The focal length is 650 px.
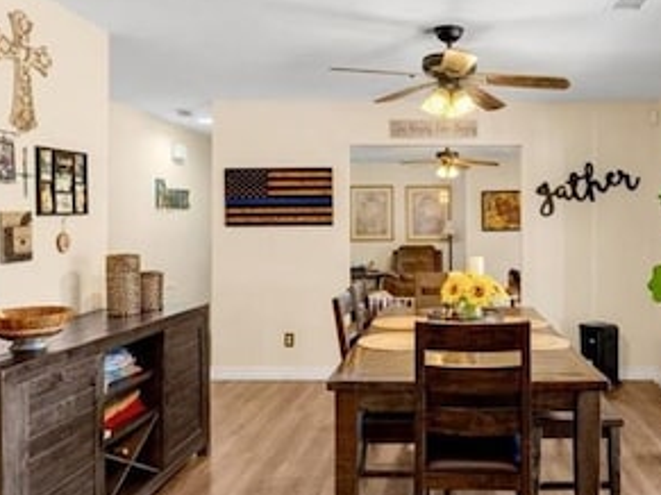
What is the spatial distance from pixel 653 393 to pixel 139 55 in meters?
4.57

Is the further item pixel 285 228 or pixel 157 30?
pixel 285 228

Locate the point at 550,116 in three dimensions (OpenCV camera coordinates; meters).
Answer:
(1.99, -1.17, 5.59)

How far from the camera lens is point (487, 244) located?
894 centimetres

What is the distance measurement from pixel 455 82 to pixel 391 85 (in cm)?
167

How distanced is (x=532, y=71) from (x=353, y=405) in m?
3.01

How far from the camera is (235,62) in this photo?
4.60 meters

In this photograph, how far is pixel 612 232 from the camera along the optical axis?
5.53 m

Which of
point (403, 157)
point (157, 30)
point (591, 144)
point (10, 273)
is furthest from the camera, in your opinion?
point (403, 157)

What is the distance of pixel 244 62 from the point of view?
4.59 metres

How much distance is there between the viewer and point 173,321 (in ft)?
11.9

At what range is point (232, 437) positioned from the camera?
14.5 feet

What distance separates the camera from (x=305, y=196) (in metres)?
5.85

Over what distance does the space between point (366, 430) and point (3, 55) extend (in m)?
2.34

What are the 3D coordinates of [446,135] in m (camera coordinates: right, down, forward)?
(1.05, -1.00, 5.67)

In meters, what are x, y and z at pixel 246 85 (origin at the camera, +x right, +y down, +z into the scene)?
(-0.62, -1.28, 5.31)

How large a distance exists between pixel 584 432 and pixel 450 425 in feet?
1.70

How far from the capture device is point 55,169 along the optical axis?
3543 mm

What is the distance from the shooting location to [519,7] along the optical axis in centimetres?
320

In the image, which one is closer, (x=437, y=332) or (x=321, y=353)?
(x=437, y=332)

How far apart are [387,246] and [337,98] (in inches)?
176

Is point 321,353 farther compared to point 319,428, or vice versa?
point 321,353

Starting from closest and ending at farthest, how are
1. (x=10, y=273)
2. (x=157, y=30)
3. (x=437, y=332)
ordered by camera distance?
(x=437, y=332)
(x=10, y=273)
(x=157, y=30)
